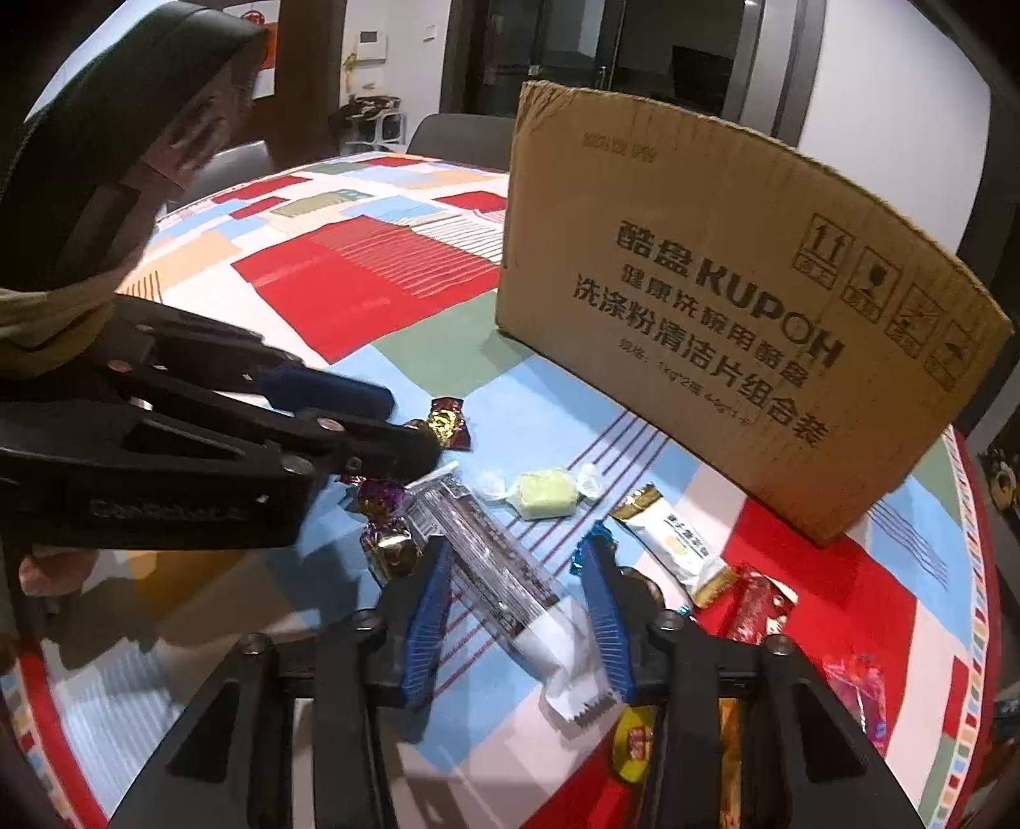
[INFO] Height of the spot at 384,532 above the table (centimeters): 1.7
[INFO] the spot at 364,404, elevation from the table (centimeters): 2.9
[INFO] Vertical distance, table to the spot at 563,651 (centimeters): 1.6
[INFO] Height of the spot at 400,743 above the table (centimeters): 0.0
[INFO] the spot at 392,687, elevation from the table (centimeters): 5.5
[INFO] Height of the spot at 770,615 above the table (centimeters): 1.8
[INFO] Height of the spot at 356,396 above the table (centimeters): 3.3
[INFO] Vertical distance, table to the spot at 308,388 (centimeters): 4.4
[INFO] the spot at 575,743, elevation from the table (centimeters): 0.0
